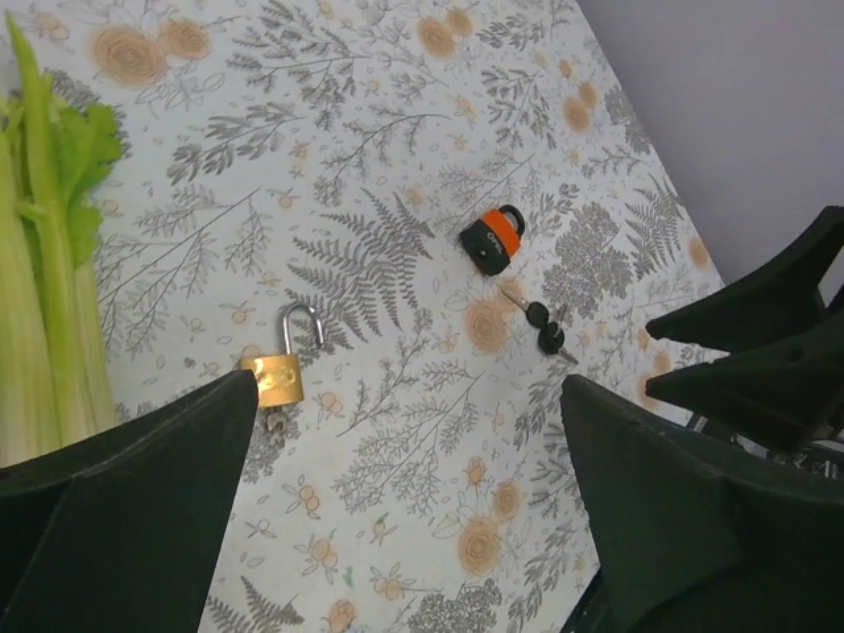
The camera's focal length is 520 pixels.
In this image, how far are the gripper's fingertips from the orange-and-black padlock at (491, 240)? Measure in cm. Leave out the unit.
28.9
Would you say the brass padlock at (277, 372) is less than 10 cm from the gripper's fingertips? (Y/N)
N
Should the hand be moved left or right to match up with the key at (537, 315)?
right
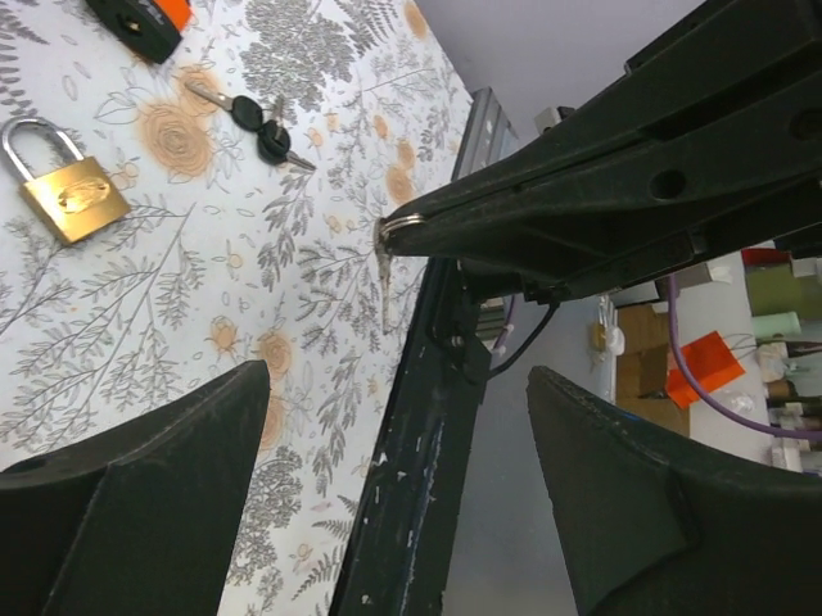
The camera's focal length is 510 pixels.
In this image, how far are the gripper's fingertips from the brass padlock at (75, 199)? Measure in cm. Leave out the unit.
18.7
Would you say the orange-and-black padlock at (149, 26) is less than 13 cm from the gripper's fingertips? (Y/N)
N
Should the hand be moved left or right to match up with the key at (244, 109)?
left
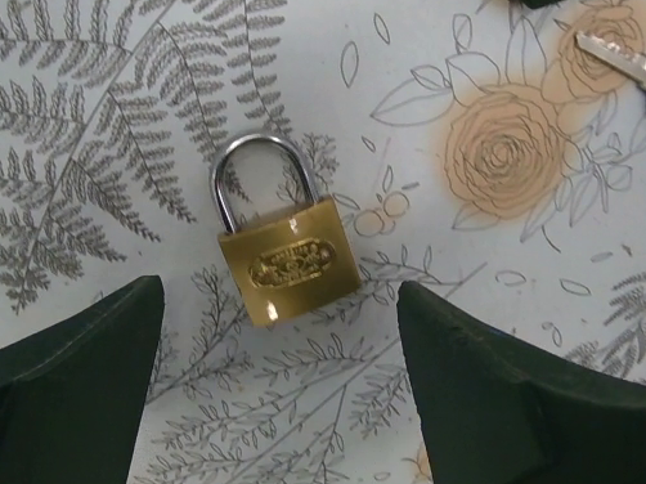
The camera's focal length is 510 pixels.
In this image, how far are the gripper's fingertips from the small brass padlock at (291, 264)? Measure in cm. Leave out the unit.
0.9
Would you say the blade at (641, 67) is less than 6 cm from the gripper's fingertips? (Y/N)
N
